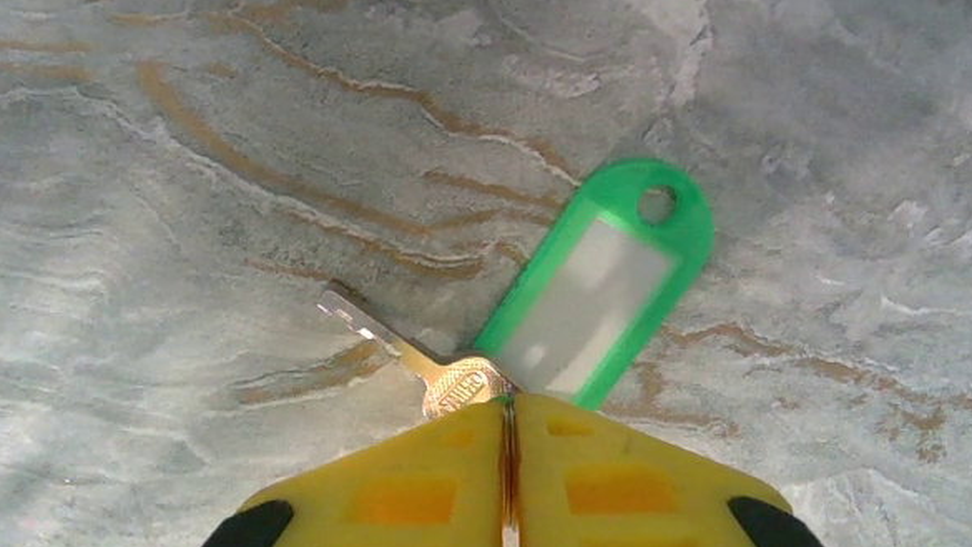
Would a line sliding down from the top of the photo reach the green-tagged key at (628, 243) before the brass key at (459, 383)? Yes
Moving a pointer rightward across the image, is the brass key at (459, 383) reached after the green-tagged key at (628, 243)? No
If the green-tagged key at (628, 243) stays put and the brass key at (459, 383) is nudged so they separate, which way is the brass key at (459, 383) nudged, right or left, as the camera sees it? Left
